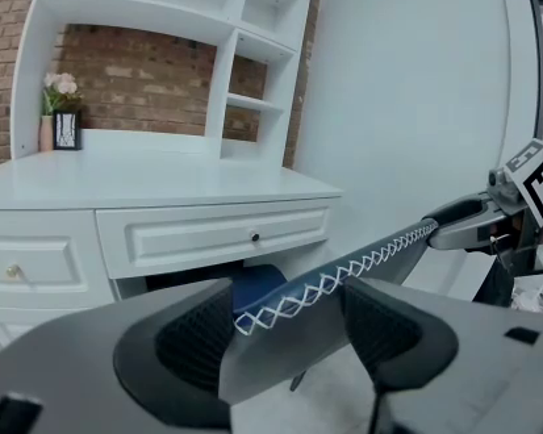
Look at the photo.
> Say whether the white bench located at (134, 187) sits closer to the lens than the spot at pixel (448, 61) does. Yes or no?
yes
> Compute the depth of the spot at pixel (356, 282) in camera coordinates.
around 88 millimeters
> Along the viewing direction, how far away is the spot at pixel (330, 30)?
around 809 millimeters
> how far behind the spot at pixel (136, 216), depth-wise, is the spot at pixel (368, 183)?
around 508 millimeters
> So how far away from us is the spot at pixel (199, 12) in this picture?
around 418 millimeters
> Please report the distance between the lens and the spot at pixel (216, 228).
around 405 millimeters
